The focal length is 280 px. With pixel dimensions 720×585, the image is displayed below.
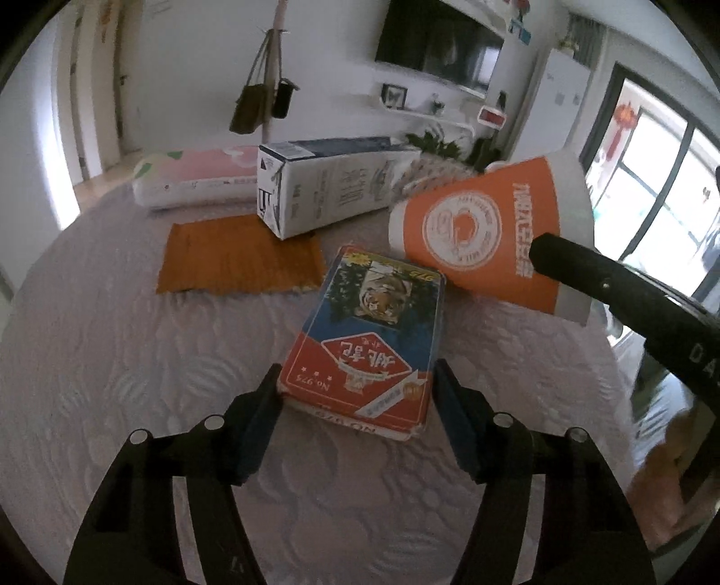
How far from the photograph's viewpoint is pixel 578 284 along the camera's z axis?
9.1cm

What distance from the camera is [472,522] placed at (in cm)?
8.9

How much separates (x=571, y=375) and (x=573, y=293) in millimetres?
98

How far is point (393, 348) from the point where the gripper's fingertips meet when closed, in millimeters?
27

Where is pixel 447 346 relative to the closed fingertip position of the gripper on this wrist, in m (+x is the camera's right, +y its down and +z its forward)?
(0.051, -0.007, 0.023)

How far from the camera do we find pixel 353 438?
0.112 m

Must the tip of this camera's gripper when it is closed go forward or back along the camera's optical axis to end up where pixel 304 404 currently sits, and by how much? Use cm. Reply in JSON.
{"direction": "back", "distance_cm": 3.2}

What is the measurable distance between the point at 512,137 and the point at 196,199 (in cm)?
280.7

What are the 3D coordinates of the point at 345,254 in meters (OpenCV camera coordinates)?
(-0.008, -0.023, 0.144)

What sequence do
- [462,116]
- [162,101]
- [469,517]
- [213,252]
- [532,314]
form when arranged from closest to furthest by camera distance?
[469,517]
[213,252]
[532,314]
[162,101]
[462,116]

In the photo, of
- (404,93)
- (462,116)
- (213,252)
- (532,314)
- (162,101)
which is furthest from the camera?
(462,116)

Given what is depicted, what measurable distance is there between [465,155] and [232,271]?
8.297ft

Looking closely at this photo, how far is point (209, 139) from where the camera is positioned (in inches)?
46.43

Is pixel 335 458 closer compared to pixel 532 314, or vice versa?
pixel 335 458

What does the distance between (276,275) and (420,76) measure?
6.472ft

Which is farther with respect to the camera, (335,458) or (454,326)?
(454,326)

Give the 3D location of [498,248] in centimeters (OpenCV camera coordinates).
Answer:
(6.7, -2.4, 12.2)

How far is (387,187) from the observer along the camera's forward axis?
210 mm

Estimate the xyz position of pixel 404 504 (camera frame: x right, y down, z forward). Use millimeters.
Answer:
(19, 89, 94)

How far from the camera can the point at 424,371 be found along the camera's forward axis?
108mm

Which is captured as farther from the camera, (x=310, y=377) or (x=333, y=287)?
(x=333, y=287)

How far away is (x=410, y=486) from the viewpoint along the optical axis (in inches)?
3.95

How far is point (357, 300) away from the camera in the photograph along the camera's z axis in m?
0.125

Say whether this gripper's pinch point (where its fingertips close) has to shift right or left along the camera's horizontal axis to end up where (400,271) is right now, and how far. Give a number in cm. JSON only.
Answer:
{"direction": "right", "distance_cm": 2.1}

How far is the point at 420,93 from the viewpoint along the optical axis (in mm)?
1502

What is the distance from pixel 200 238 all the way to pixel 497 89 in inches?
103.98
